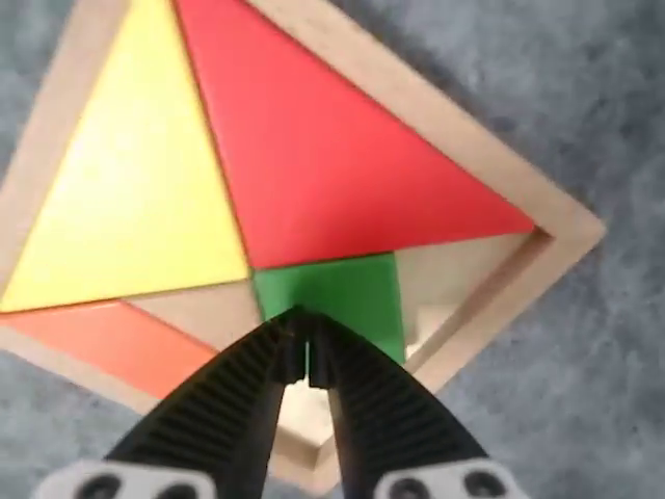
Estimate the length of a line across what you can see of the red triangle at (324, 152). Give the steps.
True size ≈ 4.8 cm
Endpoints: (247, 254), (367, 97)
Size in the image = sqrt((367 - 247)^2 + (254 - 97)^2) = 198 px
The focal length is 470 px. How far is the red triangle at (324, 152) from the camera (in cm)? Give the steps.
Depth = focal length * true size / size in the image = 470 * 4.8 / 198 = 11.4 cm
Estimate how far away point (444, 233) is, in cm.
11.5
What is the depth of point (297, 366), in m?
0.115
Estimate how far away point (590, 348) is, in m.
0.140
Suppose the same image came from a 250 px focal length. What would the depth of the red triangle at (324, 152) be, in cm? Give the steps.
Depth = focal length * true size / size in the image = 250 * 4.8 / 198 = 6.1 cm
